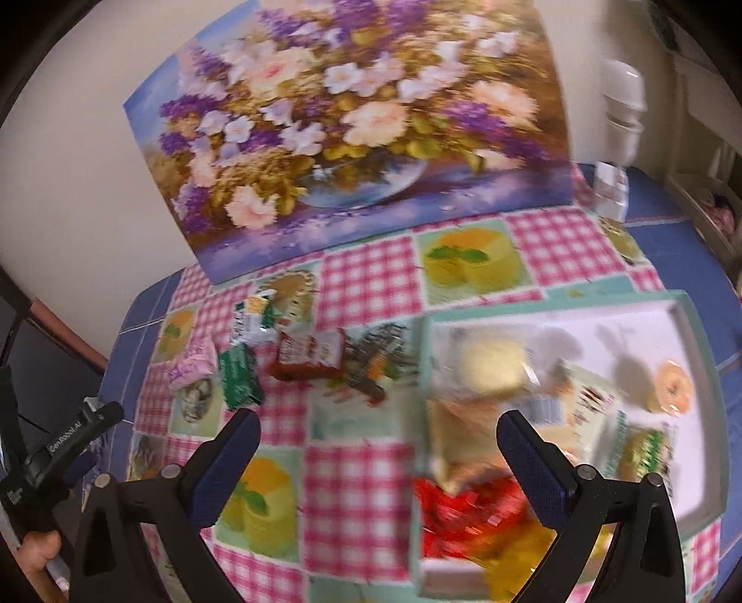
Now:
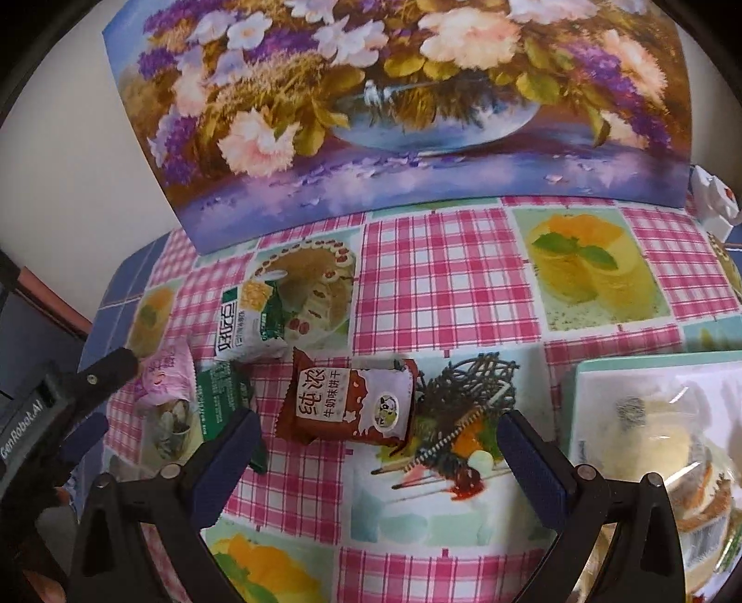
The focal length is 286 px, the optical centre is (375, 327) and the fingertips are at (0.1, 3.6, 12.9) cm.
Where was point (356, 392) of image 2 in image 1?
[311, 346]
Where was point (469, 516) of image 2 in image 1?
[378, 416]
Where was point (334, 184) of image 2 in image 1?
[302, 232]
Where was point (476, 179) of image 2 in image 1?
[392, 219]
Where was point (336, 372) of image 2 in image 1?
[301, 338]
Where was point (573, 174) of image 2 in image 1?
[461, 202]
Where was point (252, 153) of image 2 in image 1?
[249, 213]
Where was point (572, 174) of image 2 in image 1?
[460, 202]
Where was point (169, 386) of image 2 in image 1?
[199, 365]
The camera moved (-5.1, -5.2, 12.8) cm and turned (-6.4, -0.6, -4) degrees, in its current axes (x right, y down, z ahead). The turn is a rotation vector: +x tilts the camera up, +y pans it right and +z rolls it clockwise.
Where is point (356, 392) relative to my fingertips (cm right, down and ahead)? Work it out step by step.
Same point in image 1: (311, 346)
Lens distortion: small
With the camera's turn undone = (311, 346) rotated by (6.4, 0.6, 4) degrees = (314, 310)
Shift in y = 310 - 392 = -82 px
Pixels from centre = 310 - 327 = -17 px
Depth = (focal length · move down - pixels from centre · move ahead) / shift = (286 · (-5.2) - (-17) · 12.8) / (-82) = (-1487.2 - (-217.6)) / (-82) = -1269.6 / (-82) = 15.5 cm
Right of the camera = (x - centre x) · depth / focal length = (356 - 375) · 15.5 / 286 = -1.0 cm
Down from the camera = (y - centre y) · depth / focal length = (392 - 327) · 15.5 / 286 = 3.5 cm
From the fingertips = (right, down, depth) - fingertips = (-1.0, 3.5, 15.5) - (0.1, 3.6, 12.9) = (-1.1, -0.1, 2.6) cm
Between the fingers? no
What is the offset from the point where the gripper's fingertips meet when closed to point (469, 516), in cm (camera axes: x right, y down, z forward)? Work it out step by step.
Same point in image 1: (378, 416)
Lens distortion: too large to triangulate
Estimated depth ≈ 12.6 cm
Right of the camera ≈ 5.2 cm
Down from the camera ≈ 10.5 cm
From the fingertips = (right, down, depth) - fingertips = (5.2, 10.5, 12.6) - (0.1, 3.6, 12.9) = (5.1, 6.9, -0.3) cm
Between the fingers? no
